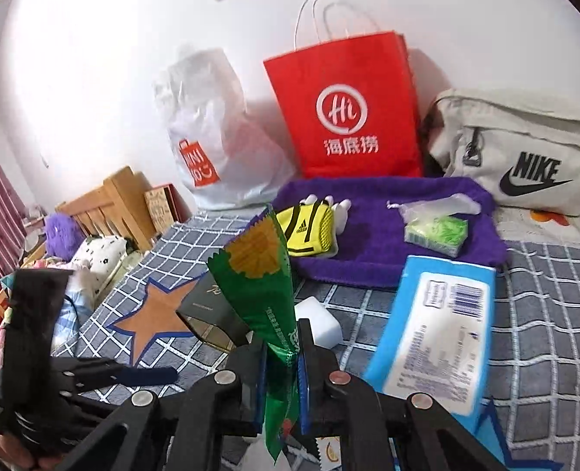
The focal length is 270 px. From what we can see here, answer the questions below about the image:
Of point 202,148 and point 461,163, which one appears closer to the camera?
point 461,163

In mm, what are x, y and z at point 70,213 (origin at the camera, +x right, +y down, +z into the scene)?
(-1462, -185, 1344)

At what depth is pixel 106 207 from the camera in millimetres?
1029

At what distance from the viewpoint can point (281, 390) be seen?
3.79 inches

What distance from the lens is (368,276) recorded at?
10.89 inches

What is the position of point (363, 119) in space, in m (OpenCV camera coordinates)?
(0.119, -0.188, 0.392)

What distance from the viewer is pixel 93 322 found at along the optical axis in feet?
1.226

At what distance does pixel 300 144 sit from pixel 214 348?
0.377 meters

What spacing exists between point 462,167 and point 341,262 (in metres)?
0.266

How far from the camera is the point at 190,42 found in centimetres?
51.4

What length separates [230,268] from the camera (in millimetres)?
70

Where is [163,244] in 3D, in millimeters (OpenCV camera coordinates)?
(-271, 15, 528)

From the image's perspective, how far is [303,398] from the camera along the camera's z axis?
0.217 feet

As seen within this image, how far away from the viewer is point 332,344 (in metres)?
0.235

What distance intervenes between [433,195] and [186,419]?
0.433 metres

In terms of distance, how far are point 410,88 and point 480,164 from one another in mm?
160

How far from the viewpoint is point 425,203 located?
1.076 feet

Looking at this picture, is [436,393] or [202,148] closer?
[436,393]

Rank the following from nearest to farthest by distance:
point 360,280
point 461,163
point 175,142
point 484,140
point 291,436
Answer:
point 291,436 < point 360,280 < point 484,140 < point 461,163 < point 175,142

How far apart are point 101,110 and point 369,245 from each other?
1.079m

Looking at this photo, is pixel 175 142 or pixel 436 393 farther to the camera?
pixel 175 142

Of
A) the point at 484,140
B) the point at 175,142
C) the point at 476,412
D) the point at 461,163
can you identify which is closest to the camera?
the point at 476,412

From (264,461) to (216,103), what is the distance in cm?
49.8
